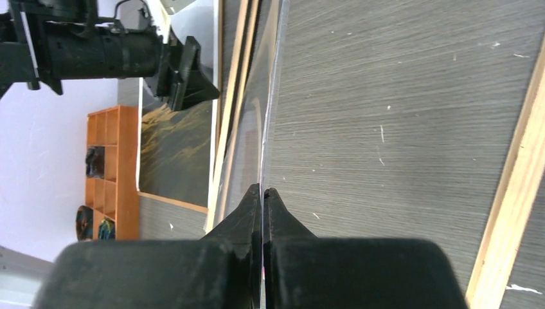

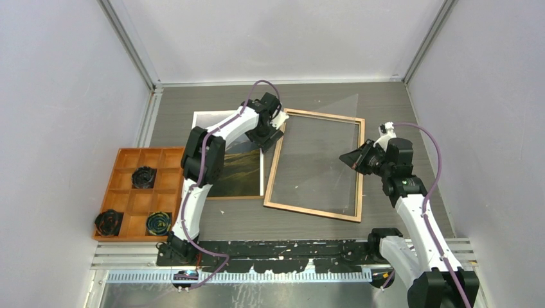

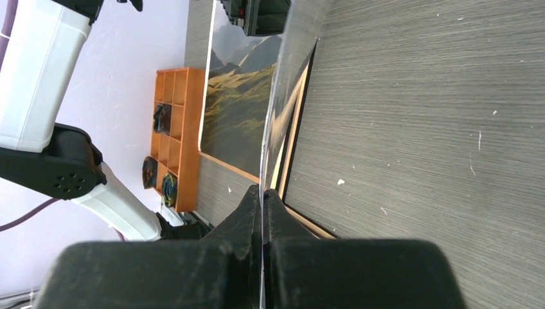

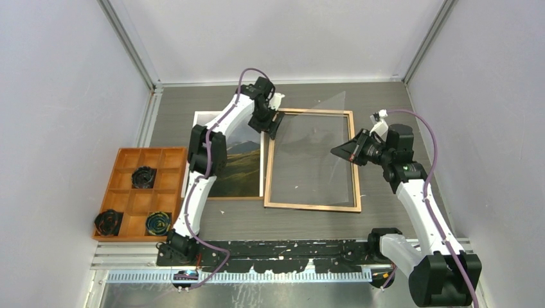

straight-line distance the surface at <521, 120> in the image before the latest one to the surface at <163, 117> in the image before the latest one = 679 millimetres
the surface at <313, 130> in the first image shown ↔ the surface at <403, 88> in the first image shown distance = 101 millimetres
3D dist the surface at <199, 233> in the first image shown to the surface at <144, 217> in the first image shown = 224 millimetres
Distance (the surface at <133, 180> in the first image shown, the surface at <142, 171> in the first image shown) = 31 millimetres
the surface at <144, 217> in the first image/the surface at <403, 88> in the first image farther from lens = the surface at <144, 217> in the first image
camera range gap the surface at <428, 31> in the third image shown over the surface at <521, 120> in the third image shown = 54 millimetres
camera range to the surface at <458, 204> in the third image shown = 247 millimetres
